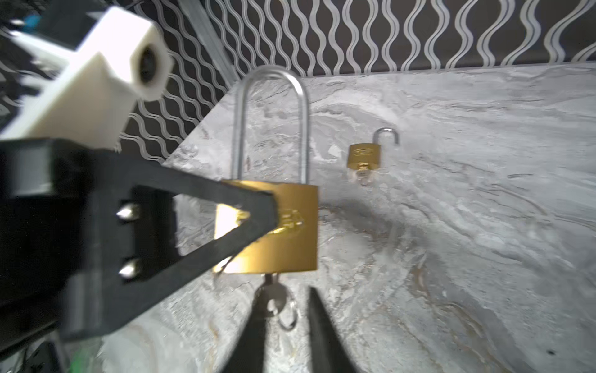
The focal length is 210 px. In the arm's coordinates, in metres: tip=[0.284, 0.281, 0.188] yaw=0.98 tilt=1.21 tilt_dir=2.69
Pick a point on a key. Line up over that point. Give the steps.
Key: pixel (276, 295)
Where the gripper would land: (345, 342)
Gap right in the picture: about -0.010 m
Gap up in the picture: about 0.006 m
Picture right, in the arm's axes = (cos(yaw), sin(yaw)) = (cos(0.98), sin(0.98)) = (0.557, 0.830)
Picture up, in the arm's axes = (-sin(yaw), cos(yaw)) = (-0.830, 0.557)
Move = gap right * picture right + gap up * picture up = -0.010 * (0.557, 0.830) + 0.006 * (-0.830, 0.557) = (-0.011, -0.005) m
Target = tip + move = (0.284, 0.281) + (-0.011, -0.005) = (0.273, 0.276) m
Distance to move = sqrt((-0.011)^2 + (-0.005)^2) = 0.012 m
Lined up before moving (within 0.02 m)? 0.012 < 0.02, so yes
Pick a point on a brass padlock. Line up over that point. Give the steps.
Brass padlock: pixel (283, 226)
Where the gripper would land: (345, 342)
Gap right in the picture: about 0.001 m
Gap up in the picture: about 0.033 m
Picture right, in the arm's axes = (cos(yaw), sin(yaw)) = (cos(0.98), sin(0.98)) = (0.557, 0.830)
Picture up, in the arm's axes = (-sin(yaw), cos(yaw)) = (-0.830, 0.557)
Move = gap right * picture right + gap up * picture up = 0.001 * (0.557, 0.830) + 0.033 * (-0.830, 0.557) = (-0.027, 0.019) m
Target = tip + move = (0.284, 0.281) + (-0.027, 0.019) = (0.257, 0.300) m
Distance to move = sqrt((-0.027)^2 + 0.019^2) = 0.033 m
Lined up before moving (within 0.02 m)? 0.033 >= 0.02, so no
